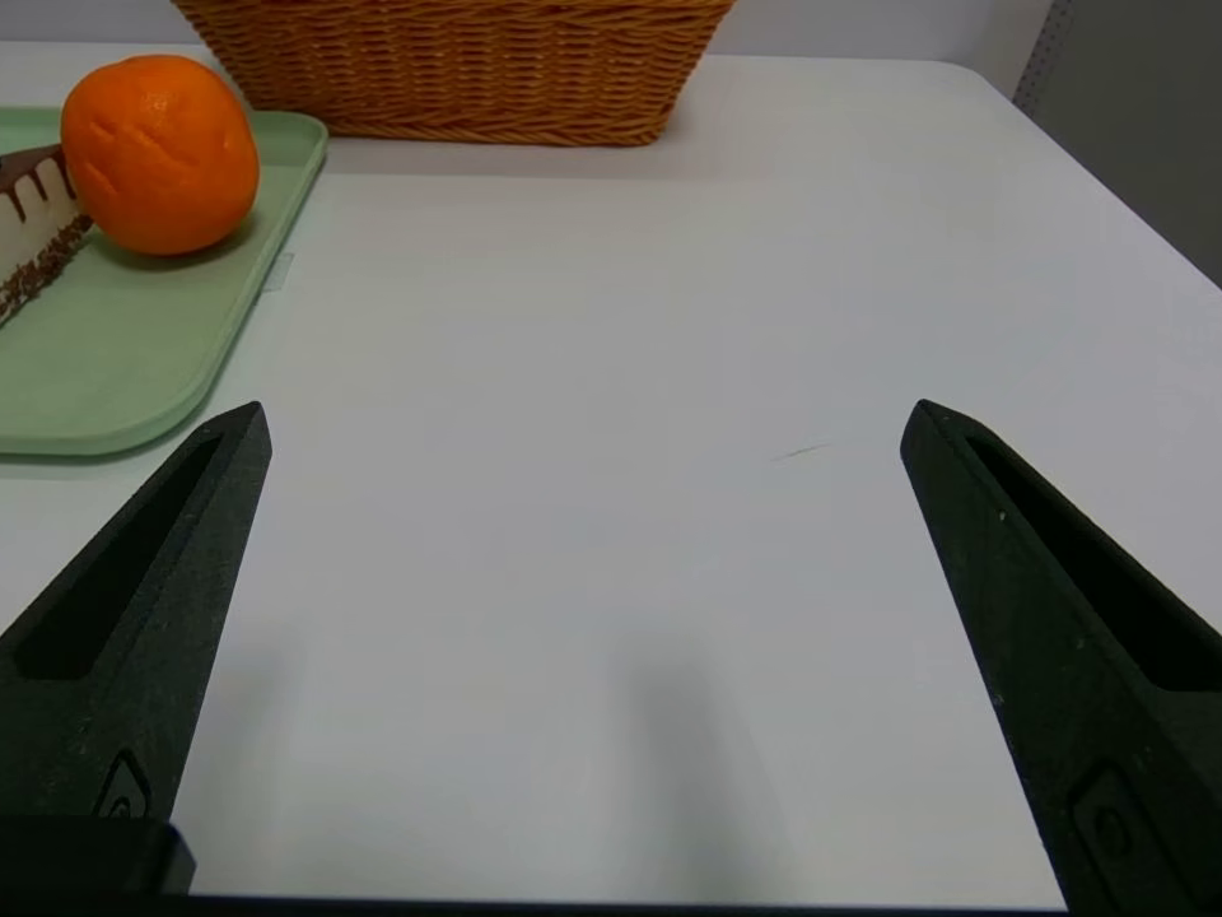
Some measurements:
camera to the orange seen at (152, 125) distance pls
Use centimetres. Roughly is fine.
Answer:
Around 30 centimetres
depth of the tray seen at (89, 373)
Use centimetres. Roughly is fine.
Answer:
Around 29 centimetres
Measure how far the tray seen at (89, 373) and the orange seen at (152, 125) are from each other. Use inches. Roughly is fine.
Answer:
Around 4 inches
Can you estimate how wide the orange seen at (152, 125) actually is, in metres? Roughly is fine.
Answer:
Around 0.07 metres
